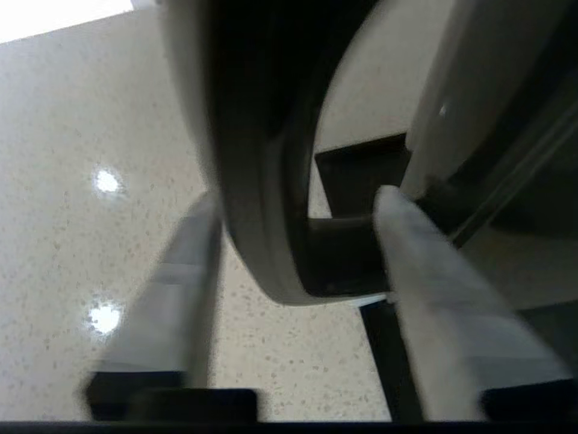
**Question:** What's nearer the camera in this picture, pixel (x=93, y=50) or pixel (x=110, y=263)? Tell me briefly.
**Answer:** Looks like pixel (x=110, y=263).

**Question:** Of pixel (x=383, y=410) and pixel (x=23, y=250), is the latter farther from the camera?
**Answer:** Yep

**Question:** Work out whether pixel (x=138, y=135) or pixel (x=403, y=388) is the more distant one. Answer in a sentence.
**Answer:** I'd go with pixel (x=138, y=135).

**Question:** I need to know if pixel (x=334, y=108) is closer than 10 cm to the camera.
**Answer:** Nope

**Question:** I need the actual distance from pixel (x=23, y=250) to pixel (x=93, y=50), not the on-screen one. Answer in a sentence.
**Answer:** It comes to 19.2 cm.

